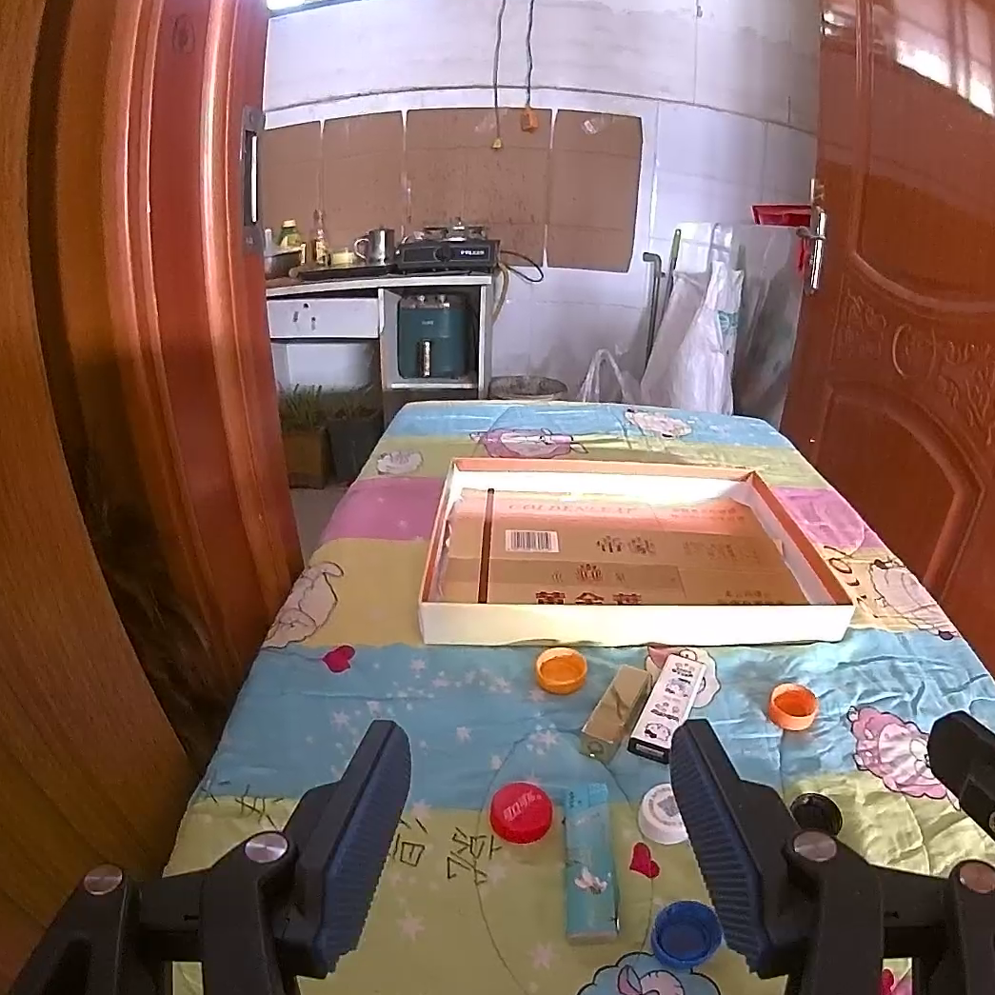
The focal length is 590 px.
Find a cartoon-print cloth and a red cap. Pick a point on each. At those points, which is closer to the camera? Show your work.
Cartoon-print cloth: pixel (454, 706), depth ≈ 32.9 cm
Red cap: pixel (521, 813), depth ≈ 26.1 cm
Compare the depths: 26.1 < 32.9
Answer: red cap
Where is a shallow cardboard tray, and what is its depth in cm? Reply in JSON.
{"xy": [635, 623], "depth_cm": 36.9}
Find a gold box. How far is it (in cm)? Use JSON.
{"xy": [616, 711], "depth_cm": 31.2}
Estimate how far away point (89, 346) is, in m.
0.212
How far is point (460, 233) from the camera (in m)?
1.602
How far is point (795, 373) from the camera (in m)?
1.161
